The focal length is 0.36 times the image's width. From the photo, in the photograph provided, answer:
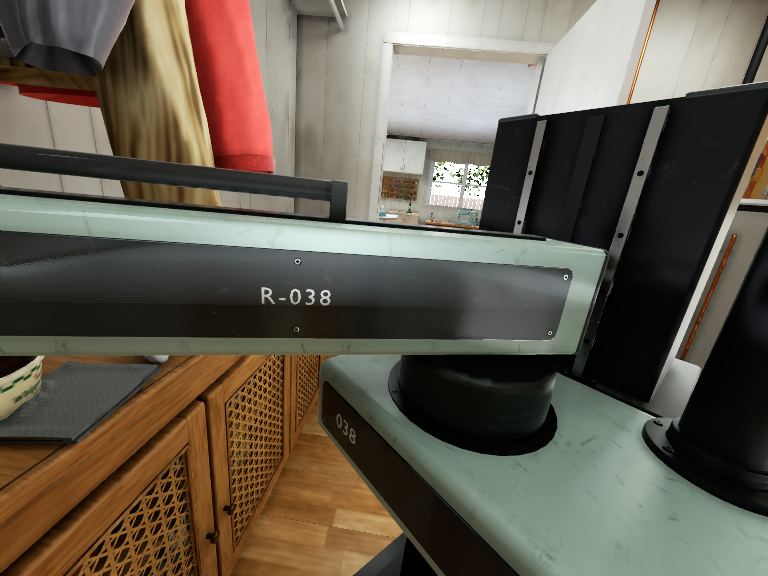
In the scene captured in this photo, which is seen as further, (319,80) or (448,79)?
(448,79)

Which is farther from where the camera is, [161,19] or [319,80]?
[319,80]

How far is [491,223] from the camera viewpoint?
42.5 cm

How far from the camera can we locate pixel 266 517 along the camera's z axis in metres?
1.043

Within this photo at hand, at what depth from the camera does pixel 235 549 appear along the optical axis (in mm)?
828

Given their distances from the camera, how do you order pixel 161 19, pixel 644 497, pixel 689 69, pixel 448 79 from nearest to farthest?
pixel 644 497 < pixel 161 19 < pixel 689 69 < pixel 448 79

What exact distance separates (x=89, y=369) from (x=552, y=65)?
2355mm

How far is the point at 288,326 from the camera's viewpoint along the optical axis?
0.660ft

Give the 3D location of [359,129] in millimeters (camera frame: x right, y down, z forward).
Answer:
(-166, -1074, 2037)

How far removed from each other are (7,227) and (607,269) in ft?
1.524

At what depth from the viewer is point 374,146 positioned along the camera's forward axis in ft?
6.714

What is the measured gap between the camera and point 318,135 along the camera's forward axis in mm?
2071

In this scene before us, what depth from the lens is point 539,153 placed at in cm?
36.0

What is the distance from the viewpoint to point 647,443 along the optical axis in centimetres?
25.4

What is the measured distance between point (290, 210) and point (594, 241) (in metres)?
2.103

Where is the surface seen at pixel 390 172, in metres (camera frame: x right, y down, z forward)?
(0.138, -2.457, 6.396)

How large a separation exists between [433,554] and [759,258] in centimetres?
30.9

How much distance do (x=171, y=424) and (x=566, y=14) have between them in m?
2.655

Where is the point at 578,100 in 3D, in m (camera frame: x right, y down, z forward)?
(0.888, -0.856, 1.372)

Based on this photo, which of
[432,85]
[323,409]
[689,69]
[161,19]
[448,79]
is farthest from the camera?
[432,85]

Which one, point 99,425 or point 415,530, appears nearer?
point 415,530

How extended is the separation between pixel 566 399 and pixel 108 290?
0.388 m

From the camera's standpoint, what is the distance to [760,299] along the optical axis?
0.664ft
